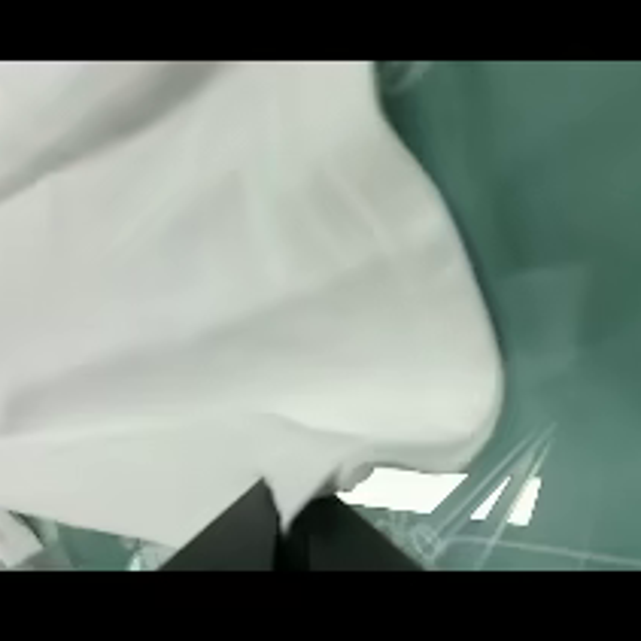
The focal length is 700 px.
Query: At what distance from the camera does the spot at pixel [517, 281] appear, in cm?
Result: The camera is 16.4 cm from the spot at pixel [517, 281].
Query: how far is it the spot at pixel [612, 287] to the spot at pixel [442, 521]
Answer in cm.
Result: They're about 9.5 cm apart.
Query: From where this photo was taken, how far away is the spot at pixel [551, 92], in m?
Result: It's 0.143 m away.
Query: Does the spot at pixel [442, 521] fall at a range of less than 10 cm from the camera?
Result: No
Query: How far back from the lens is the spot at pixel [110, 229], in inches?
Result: The depth is 10.0 in.
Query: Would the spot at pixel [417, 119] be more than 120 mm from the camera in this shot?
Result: Yes
